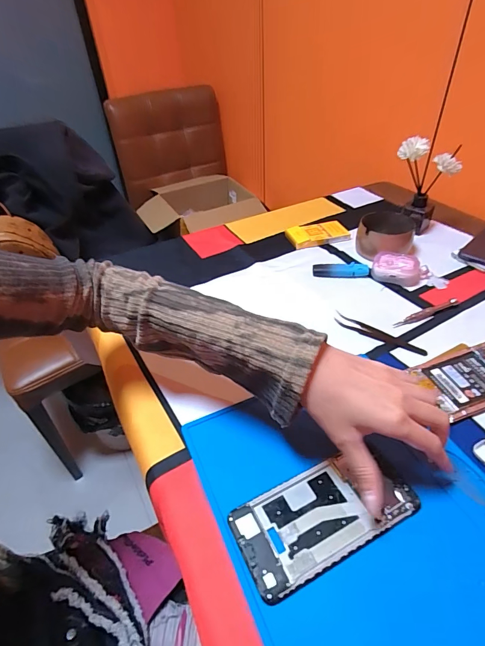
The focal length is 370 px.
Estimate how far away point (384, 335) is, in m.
0.461
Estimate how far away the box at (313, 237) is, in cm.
66.6
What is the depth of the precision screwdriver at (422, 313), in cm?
49.3
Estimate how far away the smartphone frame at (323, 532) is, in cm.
30.7
